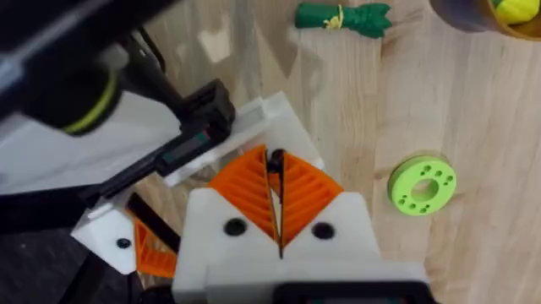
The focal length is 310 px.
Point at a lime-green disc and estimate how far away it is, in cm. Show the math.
Position in the image: (421, 185)
Endpoints: (388, 185), (455, 185)
Apparent size = 455 - 388 = 67 px
Real size ≈ 8.8 cm
Depth = focal length * real size / apparent size = 310 * 8.8 / 67 = 40.7 cm
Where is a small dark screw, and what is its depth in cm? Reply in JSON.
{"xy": [235, 227], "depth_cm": 13.8}
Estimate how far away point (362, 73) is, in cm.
36.1
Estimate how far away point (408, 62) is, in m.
0.359
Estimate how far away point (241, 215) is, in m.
0.143
